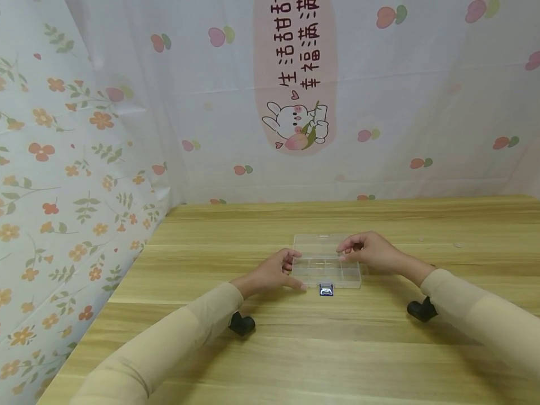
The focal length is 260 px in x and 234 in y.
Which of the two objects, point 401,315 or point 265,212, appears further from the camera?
point 265,212

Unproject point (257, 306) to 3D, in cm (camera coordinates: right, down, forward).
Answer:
(-2.4, 22.2, 51.0)

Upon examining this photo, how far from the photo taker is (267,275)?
1.574ft

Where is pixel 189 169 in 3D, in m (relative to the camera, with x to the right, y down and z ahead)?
(-0.216, -0.100, 0.723)

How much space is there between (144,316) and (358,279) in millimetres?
428

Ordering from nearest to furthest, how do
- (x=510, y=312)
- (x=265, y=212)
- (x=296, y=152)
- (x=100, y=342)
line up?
1. (x=510, y=312)
2. (x=100, y=342)
3. (x=296, y=152)
4. (x=265, y=212)

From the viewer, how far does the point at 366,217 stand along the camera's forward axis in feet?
2.215

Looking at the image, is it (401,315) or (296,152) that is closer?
(401,315)

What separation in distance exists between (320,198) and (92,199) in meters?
0.542

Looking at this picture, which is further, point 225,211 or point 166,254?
point 225,211

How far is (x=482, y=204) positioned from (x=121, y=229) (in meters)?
0.883

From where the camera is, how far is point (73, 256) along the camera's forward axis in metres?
0.527

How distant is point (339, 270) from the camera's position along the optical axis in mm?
535

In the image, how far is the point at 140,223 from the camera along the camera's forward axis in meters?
0.683

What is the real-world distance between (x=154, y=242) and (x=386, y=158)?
24.88 inches

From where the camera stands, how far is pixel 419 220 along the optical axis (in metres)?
0.638

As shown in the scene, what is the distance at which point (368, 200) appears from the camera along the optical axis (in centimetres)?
73.0

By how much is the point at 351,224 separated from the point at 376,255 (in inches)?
8.53

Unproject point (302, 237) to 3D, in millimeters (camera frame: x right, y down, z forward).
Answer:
(77, 91, 618)

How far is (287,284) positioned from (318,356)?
0.133 meters

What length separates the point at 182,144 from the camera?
674 millimetres

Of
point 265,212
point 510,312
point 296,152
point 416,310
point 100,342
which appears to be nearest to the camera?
point 510,312

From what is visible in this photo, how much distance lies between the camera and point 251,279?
0.465 metres
